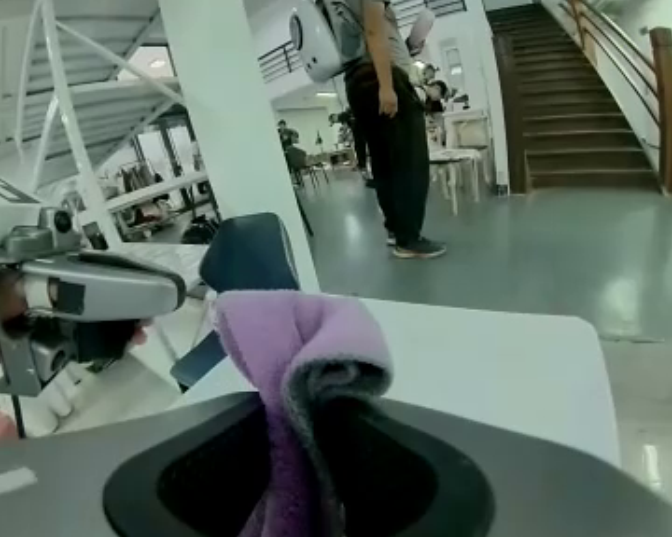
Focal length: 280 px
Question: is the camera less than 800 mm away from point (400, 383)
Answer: Yep.

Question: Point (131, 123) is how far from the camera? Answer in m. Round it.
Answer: Somewhere near 1.29 m.

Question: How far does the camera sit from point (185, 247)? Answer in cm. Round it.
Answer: That's 164 cm.

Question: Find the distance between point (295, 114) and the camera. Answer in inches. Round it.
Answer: Its depth is about 255 in.

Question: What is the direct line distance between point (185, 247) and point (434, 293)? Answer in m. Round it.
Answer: I get 1.49 m.

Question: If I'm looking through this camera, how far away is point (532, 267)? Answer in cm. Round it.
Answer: The camera is 132 cm from point (532, 267).

